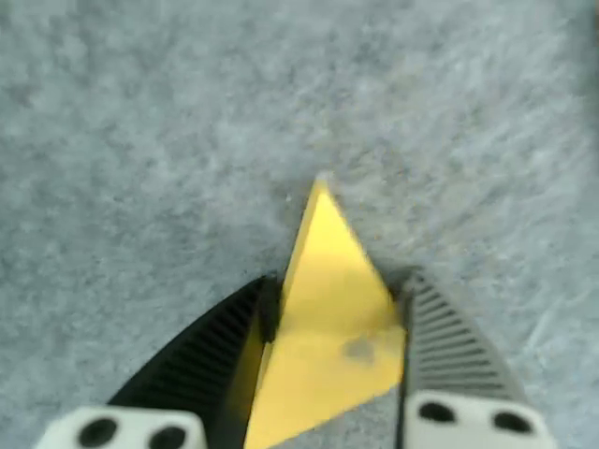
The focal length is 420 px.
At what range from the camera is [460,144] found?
96mm

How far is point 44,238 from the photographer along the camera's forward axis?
0.102 metres

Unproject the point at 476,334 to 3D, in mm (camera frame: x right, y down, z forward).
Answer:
(40, 24, 95)

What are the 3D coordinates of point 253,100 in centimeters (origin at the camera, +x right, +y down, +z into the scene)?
(-1.0, -2.6, 8.9)

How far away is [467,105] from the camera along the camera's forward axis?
9.2 centimetres

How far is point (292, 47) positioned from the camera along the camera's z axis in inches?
3.31

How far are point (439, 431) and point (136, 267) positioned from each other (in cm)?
7.8

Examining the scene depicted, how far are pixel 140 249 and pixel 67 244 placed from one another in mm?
17

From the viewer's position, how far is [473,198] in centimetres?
10.4

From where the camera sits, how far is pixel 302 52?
0.085 meters

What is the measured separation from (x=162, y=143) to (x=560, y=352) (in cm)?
13.3

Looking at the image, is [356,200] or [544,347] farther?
[544,347]

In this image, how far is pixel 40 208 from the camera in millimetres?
98

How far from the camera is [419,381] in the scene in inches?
3.25

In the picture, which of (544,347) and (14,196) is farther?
(544,347)

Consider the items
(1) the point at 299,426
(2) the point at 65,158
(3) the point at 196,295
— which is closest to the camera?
(2) the point at 65,158

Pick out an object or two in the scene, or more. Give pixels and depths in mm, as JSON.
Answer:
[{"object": "yellow triangle", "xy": [327, 310], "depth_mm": 114}]

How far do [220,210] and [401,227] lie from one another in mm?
45
